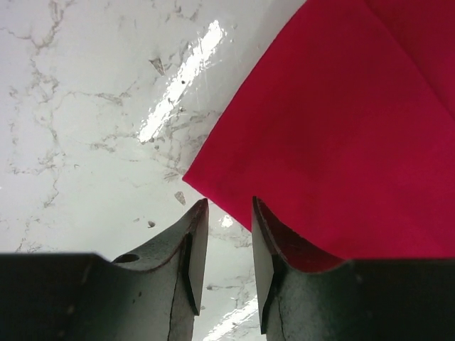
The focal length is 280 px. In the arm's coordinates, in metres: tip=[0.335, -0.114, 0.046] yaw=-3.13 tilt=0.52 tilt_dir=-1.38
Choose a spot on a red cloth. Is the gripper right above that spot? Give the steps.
Red cloth: pixel (335, 131)
Spot straight below the gripper: (233, 182)
Gap right in the picture: about 0.058 m
Gap up in the picture: about 0.035 m
Picture right, in the arm's axes = (cos(yaw), sin(yaw)) = (cos(-3.13), sin(-3.13)) = (-1.000, -0.012)
Picture up, in the arm's axes = (-sin(yaw), cos(yaw)) = (0.012, -1.000)
Move = gap right * picture right + gap up * picture up = 0.058 * (-1.000, -0.012) + 0.035 * (0.012, -1.000) = (-0.058, -0.036) m
Target = tip + move = (0.335, -0.114) + (-0.058, -0.036) = (0.277, -0.150) m
Length of the move = sqrt((-0.058)^2 + (-0.036)^2) = 0.068 m
Lined up (within 0.02 m)? 0.068 >= 0.02, so no
